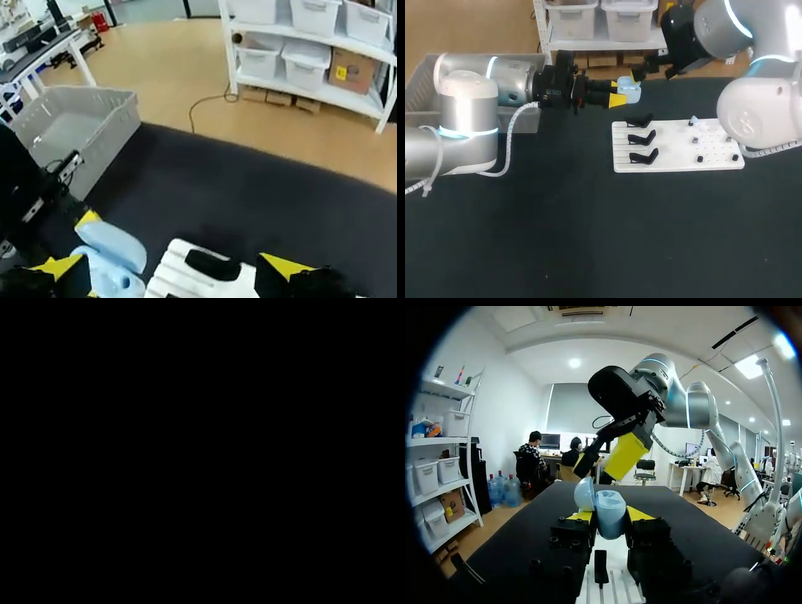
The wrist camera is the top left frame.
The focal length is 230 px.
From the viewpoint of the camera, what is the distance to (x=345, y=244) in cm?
25.2

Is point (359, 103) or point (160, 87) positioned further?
point (160, 87)

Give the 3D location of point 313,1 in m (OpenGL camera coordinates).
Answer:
(0.604, 0.780, -0.915)

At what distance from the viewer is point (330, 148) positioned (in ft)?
4.209

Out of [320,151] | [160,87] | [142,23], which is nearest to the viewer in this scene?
[320,151]

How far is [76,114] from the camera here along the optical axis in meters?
0.560

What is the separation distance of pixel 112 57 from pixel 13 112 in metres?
1.466

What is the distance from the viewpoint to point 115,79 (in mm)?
2303

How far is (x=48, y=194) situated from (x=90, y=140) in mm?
194

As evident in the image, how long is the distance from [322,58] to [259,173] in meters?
1.285

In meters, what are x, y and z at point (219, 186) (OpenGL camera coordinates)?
(0.032, -0.057, -0.347)

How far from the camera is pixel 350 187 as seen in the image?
1.007 ft

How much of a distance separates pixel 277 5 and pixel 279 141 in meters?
0.859

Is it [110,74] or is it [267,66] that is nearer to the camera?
[267,66]

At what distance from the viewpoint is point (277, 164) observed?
35.8 centimetres

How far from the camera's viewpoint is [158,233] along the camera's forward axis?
31.0 cm

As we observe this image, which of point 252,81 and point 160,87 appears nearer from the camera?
point 252,81

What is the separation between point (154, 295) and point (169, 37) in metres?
3.058

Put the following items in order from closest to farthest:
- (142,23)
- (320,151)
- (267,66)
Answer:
(320,151)
(267,66)
(142,23)

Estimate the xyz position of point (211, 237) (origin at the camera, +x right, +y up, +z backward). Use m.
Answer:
(0.019, -0.118, -0.297)

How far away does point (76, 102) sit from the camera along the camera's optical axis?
1.758 ft

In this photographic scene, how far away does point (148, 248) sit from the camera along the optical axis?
296 millimetres

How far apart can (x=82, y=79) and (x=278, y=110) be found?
7.502ft
